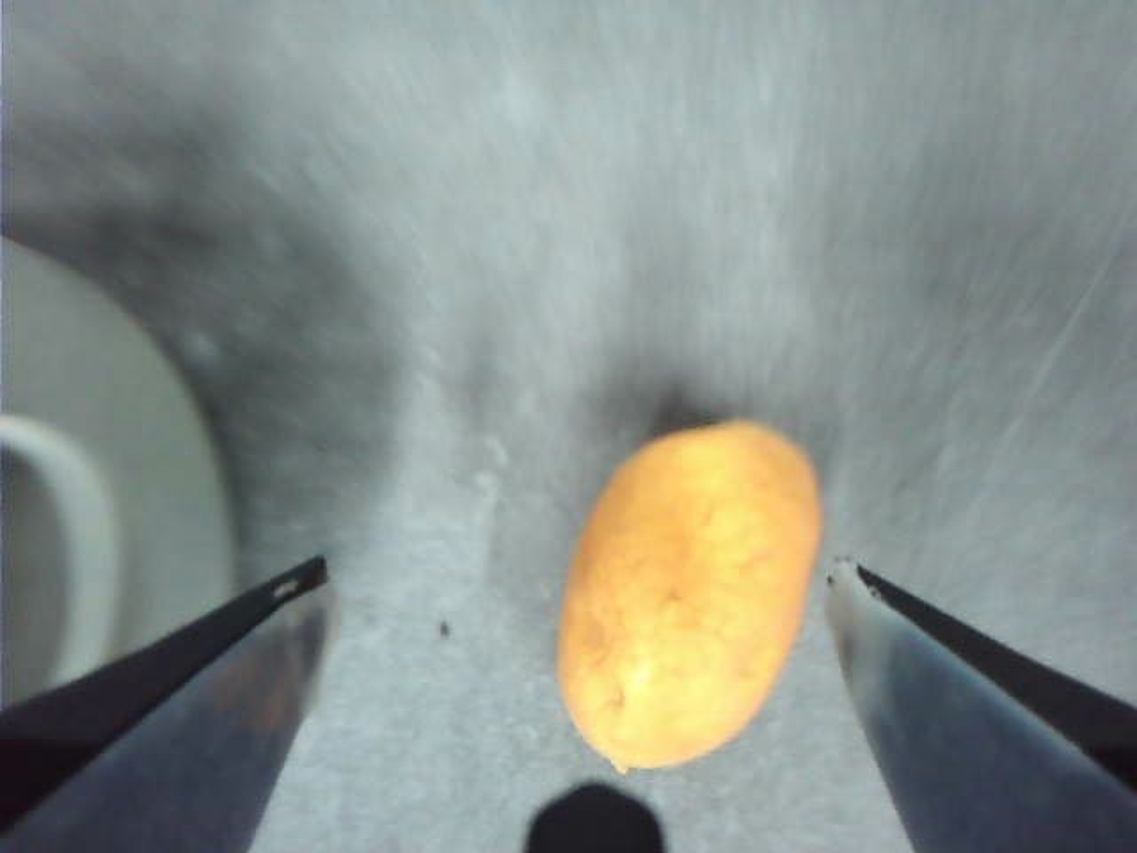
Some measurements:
How much is the width of the potato at (691, 589)?

2.3 inches.

what depth is the potato at (691, 589) at

7.2 inches.

Give an estimate of the overall length of the potato at (691, 589).

3.4 inches.

